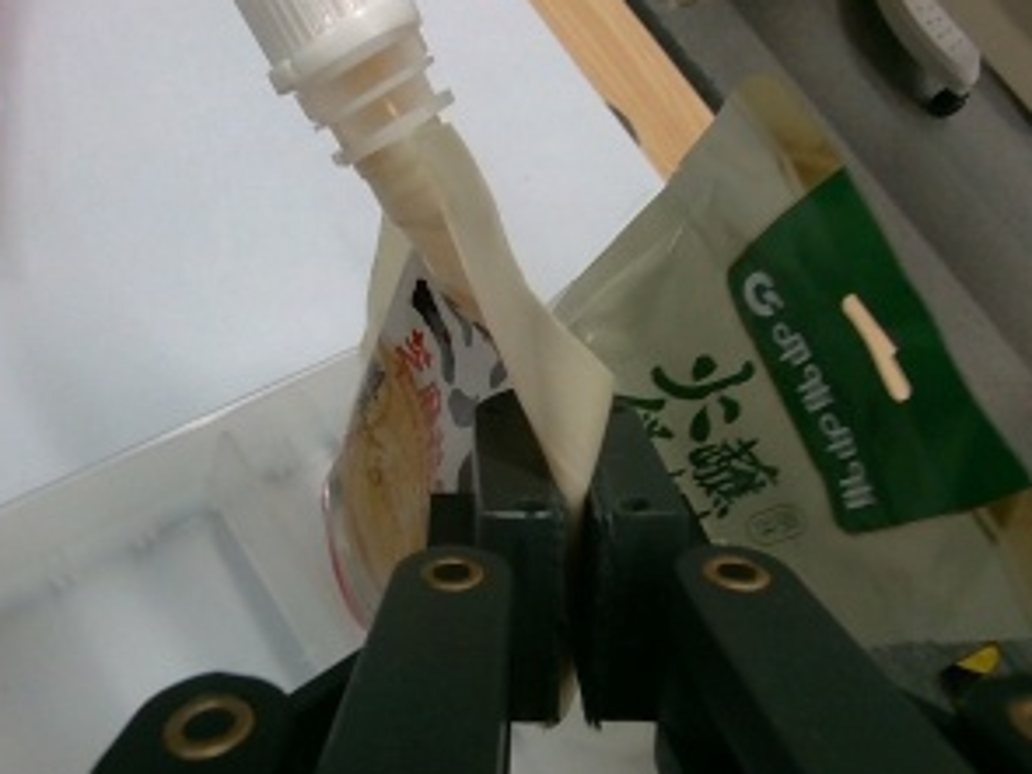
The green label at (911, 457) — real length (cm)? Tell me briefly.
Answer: About 7.1cm, I think.
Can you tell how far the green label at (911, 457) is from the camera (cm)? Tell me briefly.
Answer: Close to 16.0cm.
